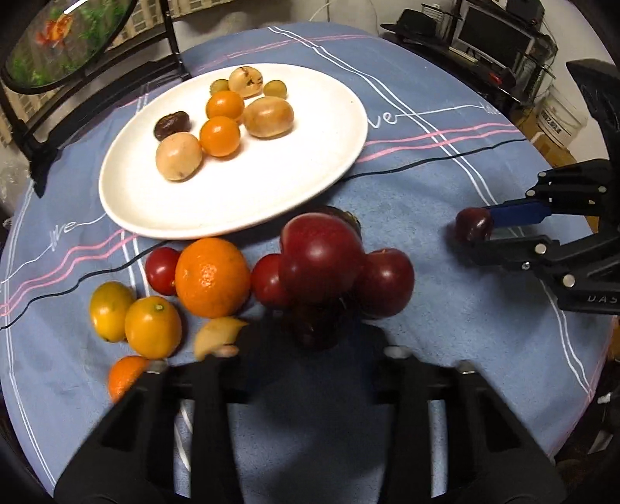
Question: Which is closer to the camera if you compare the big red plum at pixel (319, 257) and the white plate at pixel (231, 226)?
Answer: The big red plum is closest.

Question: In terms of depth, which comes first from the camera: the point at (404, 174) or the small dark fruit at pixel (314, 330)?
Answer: The small dark fruit at pixel (314, 330) is in front.

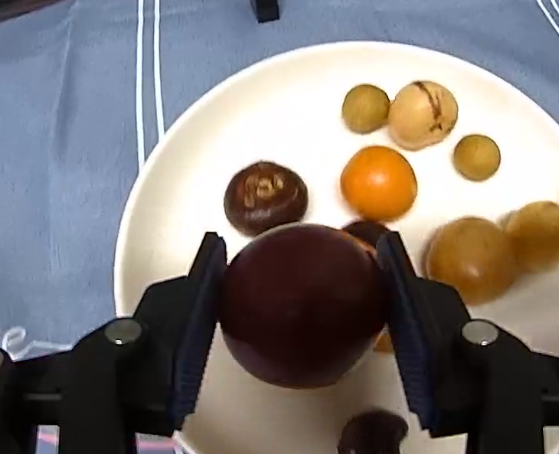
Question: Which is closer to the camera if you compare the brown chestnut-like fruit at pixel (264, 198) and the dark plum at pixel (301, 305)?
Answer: The dark plum is closest.

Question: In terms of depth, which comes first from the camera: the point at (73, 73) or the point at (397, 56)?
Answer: The point at (397, 56) is in front.

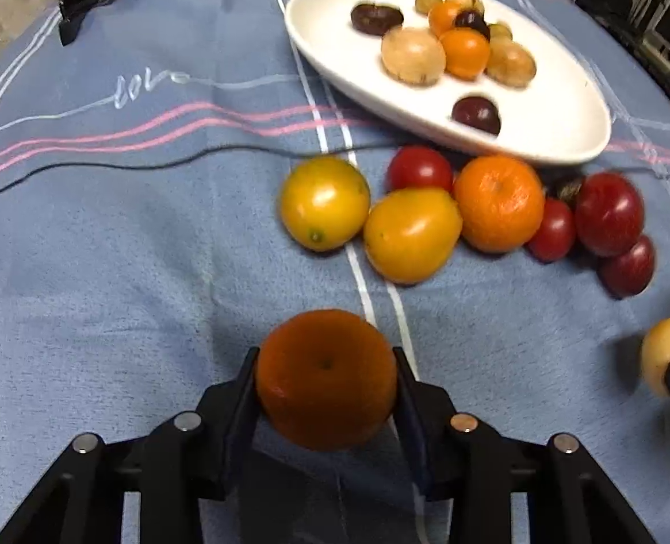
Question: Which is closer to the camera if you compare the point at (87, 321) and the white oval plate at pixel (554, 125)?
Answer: The point at (87, 321) is closest.

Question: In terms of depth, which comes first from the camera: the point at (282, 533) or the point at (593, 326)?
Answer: The point at (282, 533) is in front.

